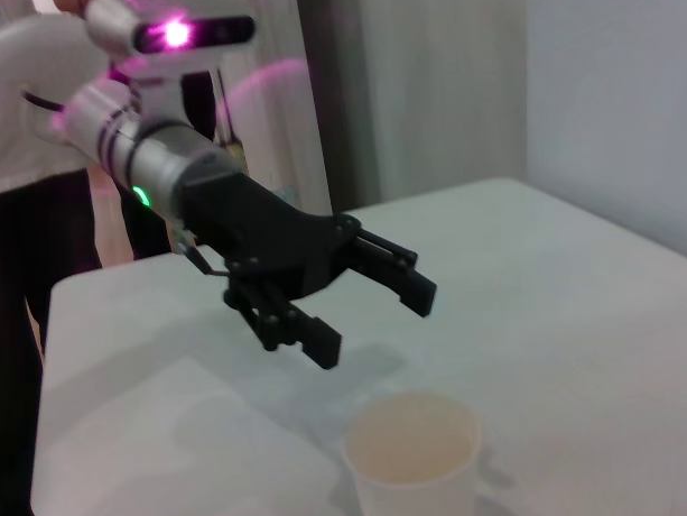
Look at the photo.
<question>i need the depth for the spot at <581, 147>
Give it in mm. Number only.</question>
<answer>771</answer>
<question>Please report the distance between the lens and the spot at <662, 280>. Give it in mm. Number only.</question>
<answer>619</answer>
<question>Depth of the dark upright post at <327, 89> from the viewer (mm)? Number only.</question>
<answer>1984</answer>
